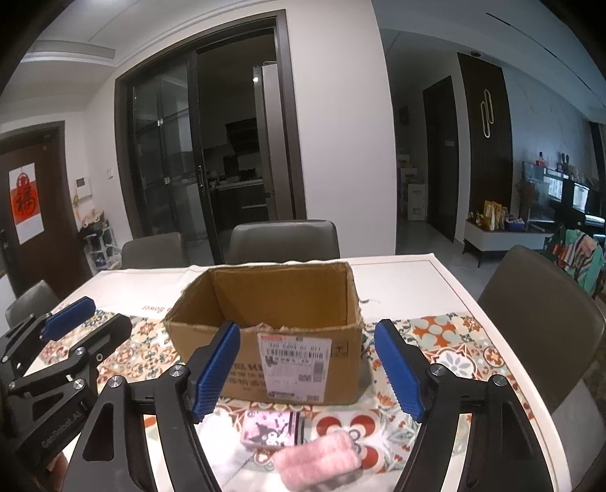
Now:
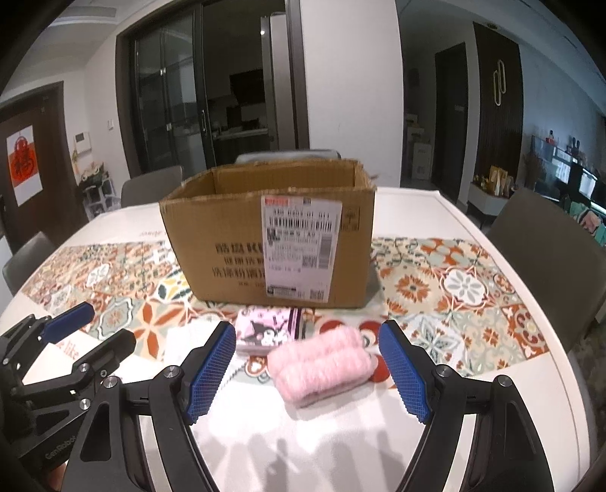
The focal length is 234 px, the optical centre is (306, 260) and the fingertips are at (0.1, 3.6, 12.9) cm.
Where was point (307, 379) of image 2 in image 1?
[305, 476]
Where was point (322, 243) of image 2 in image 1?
[315, 366]
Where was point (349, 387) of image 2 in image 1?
[340, 476]
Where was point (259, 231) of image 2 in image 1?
[258, 357]
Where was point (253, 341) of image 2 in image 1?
[259, 441]
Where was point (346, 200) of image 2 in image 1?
[335, 337]
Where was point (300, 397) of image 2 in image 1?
[299, 488]
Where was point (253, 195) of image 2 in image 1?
[250, 331]
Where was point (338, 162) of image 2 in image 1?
[329, 266]
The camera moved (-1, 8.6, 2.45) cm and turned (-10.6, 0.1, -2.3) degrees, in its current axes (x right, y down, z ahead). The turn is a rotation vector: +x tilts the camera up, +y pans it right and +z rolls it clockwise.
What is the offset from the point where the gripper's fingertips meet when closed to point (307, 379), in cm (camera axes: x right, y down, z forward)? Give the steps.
In image 1: (305, 476)
Lens distortion: too large to triangulate
Depth by eye ≈ 16.6 cm
Right of the camera ≈ 0.1 cm
Down from the camera ≈ 9.3 cm
Offset = (right, down, depth) − fingertips = (0.1, 9.3, 16.6) − (0.1, 3.6, 12.9) = (0.0, 5.7, 3.7) cm
Between the fingers? no
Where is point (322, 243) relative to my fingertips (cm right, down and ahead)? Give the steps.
In image 1: (315, 366)
Lens distortion: too large to triangulate
Depth by eye ≈ 22.5 cm
Right of the camera = (x − centre x) × depth ÷ focal length = (322 − 306) × 22.5 ÷ 234 = 1.5 cm
Down from the camera = (y − centre y) × depth ÷ focal length = (243 − 260) × 22.5 ÷ 234 = -1.6 cm
Offset = (right, down, depth) − fingertips = (1.5, -1.6, 22.5) − (0.1, 3.6, 12.9) = (1.4, -5.2, 9.6) cm
Between the fingers? no
